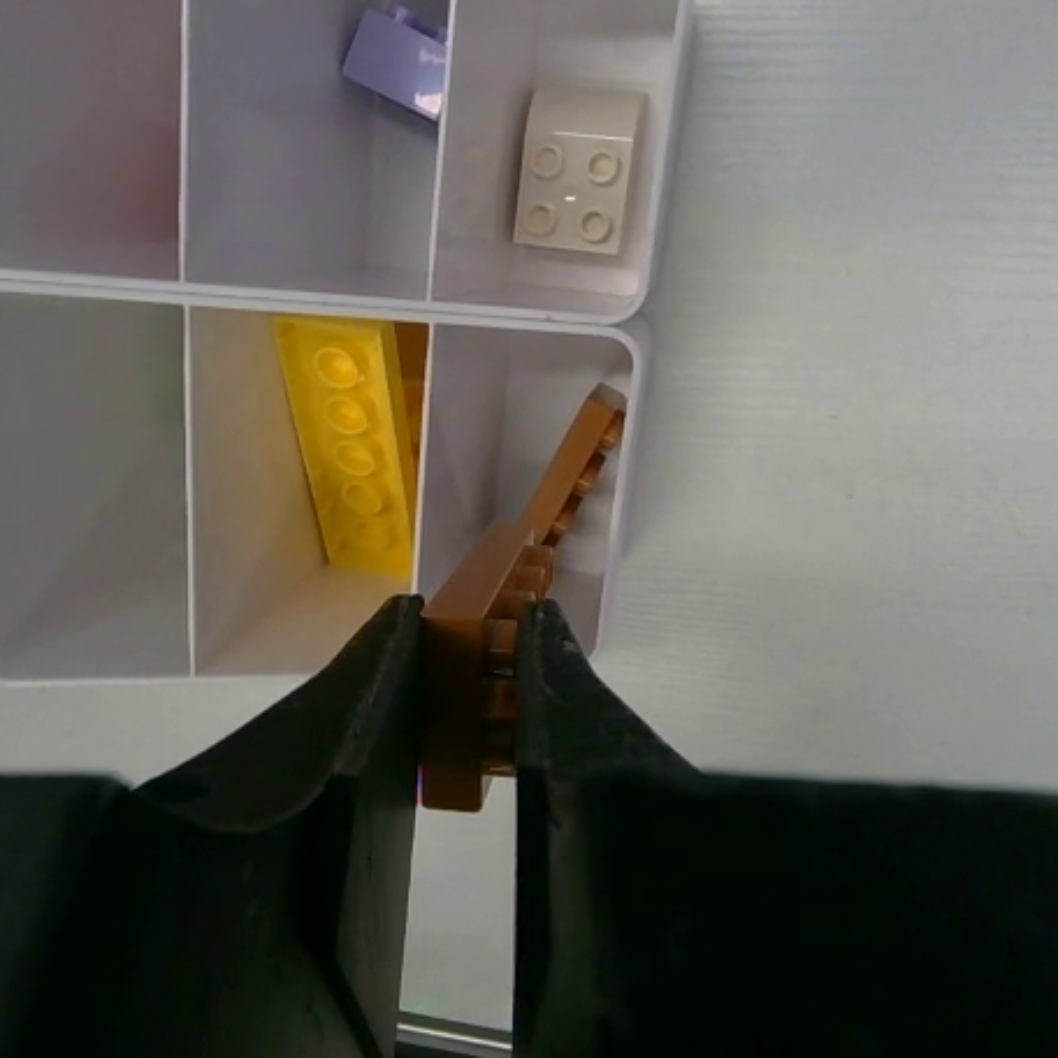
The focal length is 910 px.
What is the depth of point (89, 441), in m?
0.24
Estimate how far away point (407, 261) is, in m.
0.30
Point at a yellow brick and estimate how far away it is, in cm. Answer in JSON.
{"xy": [342, 363], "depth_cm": 24.6}
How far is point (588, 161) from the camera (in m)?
0.26
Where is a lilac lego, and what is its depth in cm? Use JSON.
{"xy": [397, 61], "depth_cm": 25.0}
